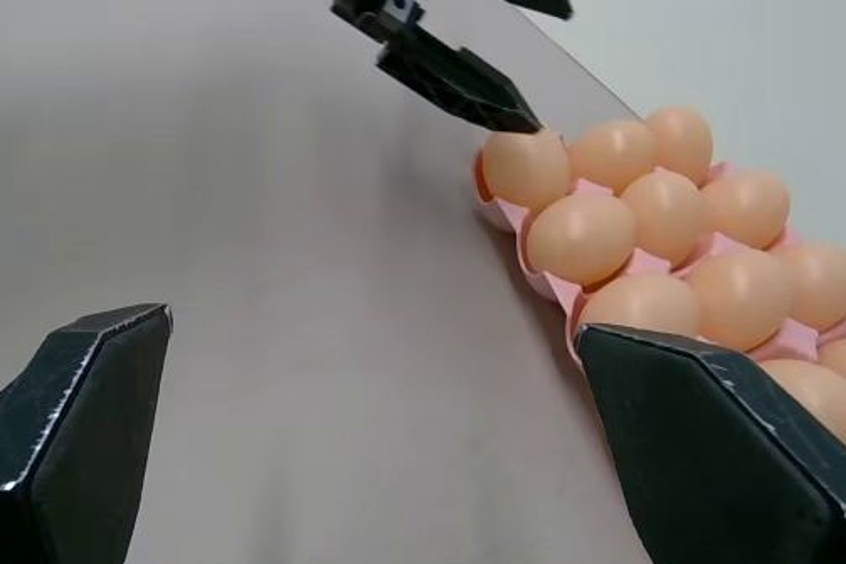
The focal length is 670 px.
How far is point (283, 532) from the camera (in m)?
0.236
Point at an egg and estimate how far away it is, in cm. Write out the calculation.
Position in the image: (581, 238)
Edge pixels: (527, 238), (634, 238)
Size in the image = 634 - 527 = 107 px
Actual size ≈ 4.7 cm
Depth = focal length × actual size / size in the image = 670 × 4.7 / 107 = 29.4 cm
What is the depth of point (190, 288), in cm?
28.9
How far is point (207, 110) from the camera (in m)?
0.355
